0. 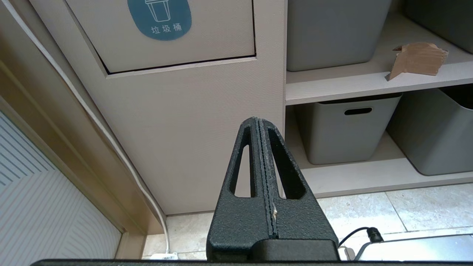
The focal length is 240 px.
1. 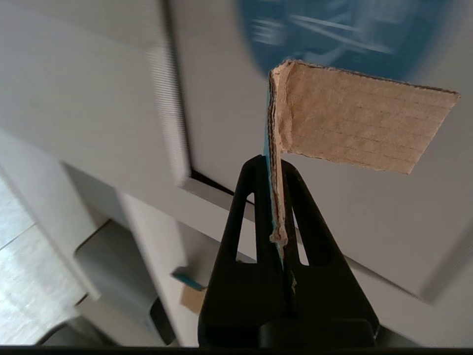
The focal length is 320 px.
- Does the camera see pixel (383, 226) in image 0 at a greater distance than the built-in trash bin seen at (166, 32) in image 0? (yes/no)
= Yes
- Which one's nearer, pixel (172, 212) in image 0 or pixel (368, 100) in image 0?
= pixel (368, 100) in image 0
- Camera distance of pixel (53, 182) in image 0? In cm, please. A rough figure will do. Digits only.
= 50
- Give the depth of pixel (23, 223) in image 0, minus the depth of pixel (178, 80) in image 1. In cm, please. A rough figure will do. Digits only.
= 22
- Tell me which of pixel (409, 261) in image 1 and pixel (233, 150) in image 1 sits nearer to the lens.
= pixel (409, 261) in image 1
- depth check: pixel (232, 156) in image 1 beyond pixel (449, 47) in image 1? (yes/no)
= Yes
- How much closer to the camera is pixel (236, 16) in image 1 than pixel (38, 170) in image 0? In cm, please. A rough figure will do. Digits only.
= 31
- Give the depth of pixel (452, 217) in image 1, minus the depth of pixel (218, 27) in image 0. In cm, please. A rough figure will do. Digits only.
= -28
